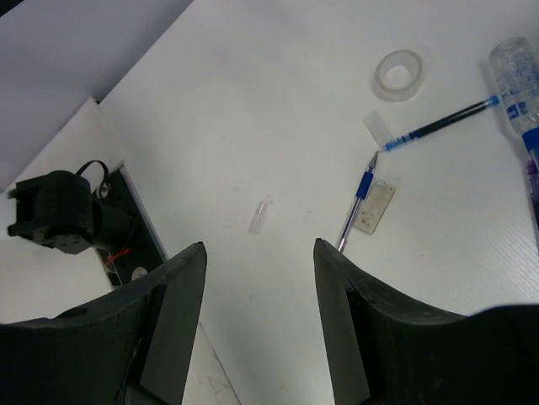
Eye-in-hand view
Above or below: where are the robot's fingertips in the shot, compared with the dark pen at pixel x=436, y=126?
below
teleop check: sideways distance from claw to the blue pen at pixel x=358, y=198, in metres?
right 0.099 m
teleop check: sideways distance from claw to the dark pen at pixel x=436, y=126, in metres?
right 0.174 m
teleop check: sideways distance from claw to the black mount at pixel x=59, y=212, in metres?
left 0.229 m
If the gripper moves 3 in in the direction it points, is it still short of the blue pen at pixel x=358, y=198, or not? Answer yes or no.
yes
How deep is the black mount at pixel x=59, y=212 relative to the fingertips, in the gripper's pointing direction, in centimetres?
14.9 cm
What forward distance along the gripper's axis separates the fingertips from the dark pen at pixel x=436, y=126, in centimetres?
19.4 cm
